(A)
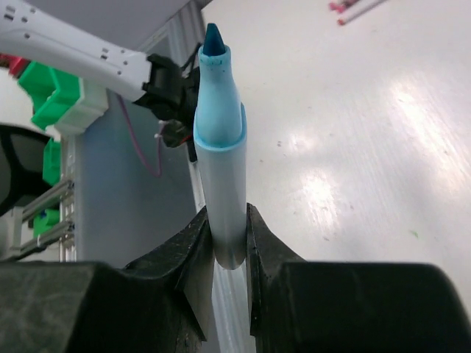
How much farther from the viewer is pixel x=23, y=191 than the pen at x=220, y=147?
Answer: 1155 mm.
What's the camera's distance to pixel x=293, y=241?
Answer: 422 mm.
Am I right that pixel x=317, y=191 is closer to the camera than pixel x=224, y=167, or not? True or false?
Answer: False.
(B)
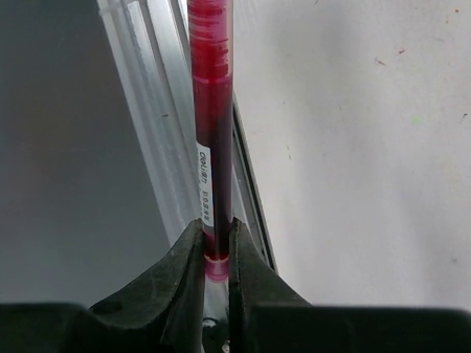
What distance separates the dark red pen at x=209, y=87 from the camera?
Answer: 95 mm.
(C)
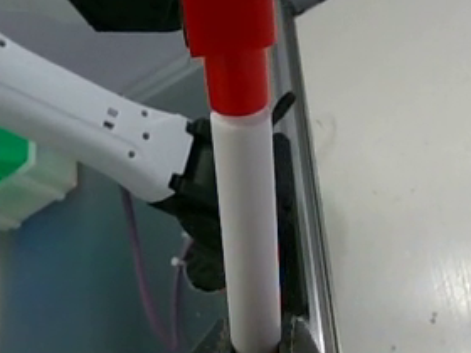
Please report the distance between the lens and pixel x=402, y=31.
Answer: 656 mm.
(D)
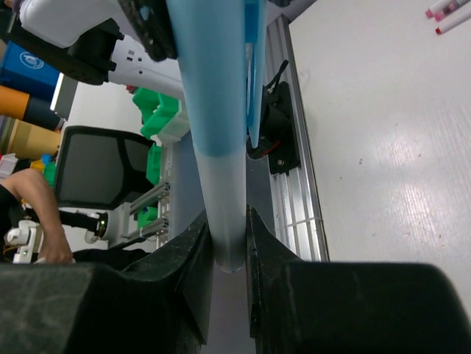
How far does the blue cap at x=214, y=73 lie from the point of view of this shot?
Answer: 62 mm.
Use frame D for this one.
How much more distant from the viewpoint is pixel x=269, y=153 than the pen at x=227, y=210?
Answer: 499 mm.
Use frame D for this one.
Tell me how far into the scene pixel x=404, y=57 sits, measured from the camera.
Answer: 439 mm.
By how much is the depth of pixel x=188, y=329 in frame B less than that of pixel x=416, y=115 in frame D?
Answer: 334 mm.
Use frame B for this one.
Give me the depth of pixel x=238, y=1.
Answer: 299 mm.
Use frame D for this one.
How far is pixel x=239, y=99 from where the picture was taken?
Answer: 70 mm.
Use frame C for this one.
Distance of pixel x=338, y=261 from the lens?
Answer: 585 mm.
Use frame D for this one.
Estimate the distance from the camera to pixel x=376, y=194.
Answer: 422 mm.
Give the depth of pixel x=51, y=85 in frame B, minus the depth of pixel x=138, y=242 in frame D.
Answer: -597 mm.
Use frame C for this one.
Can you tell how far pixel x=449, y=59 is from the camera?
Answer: 604 mm.
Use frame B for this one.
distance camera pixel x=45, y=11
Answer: 380 mm.
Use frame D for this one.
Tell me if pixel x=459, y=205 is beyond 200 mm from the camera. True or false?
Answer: True.
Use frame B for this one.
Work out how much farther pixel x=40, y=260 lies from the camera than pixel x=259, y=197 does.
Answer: 163 mm.
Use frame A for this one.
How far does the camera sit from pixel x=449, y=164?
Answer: 335 mm.
